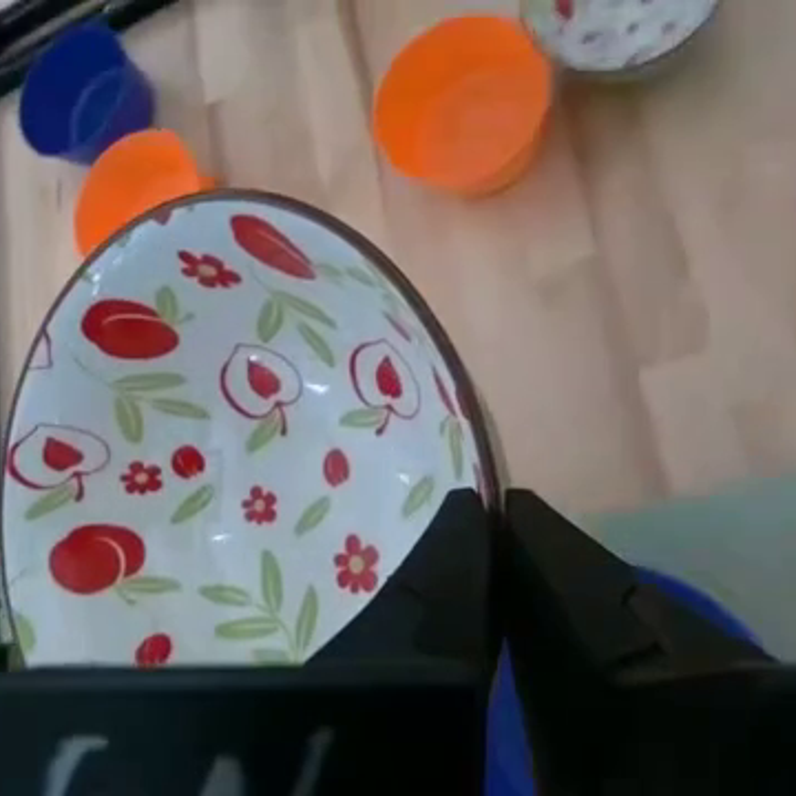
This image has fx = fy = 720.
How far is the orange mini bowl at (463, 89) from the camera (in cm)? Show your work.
True span ≈ 11.1 cm
Edge pixels: (382, 78), (542, 122)
Apparent span = √((542 - 382)² + (122 - 78)²) = 166 px
Distance = focal length × true span / apparent span = 720 × 11.1 / 166 = 48.1 cm
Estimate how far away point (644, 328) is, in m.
0.44
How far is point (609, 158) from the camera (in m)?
0.46
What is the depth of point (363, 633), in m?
0.06
